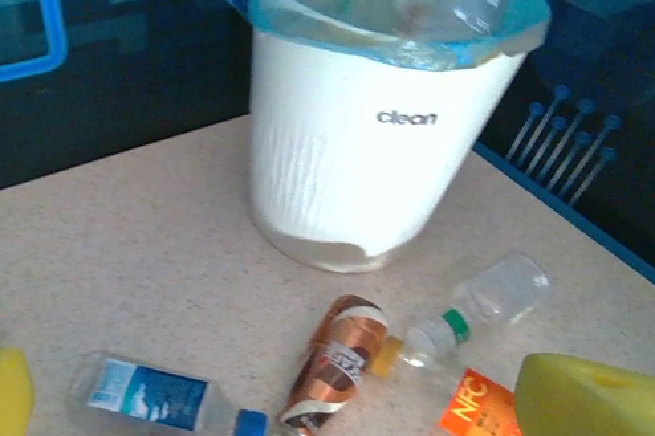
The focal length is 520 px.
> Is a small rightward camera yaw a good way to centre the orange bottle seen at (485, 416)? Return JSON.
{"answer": "yes"}
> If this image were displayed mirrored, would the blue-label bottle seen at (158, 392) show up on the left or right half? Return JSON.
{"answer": "right"}
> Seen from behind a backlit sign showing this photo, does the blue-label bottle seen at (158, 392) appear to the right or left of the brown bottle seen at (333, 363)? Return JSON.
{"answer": "right"}
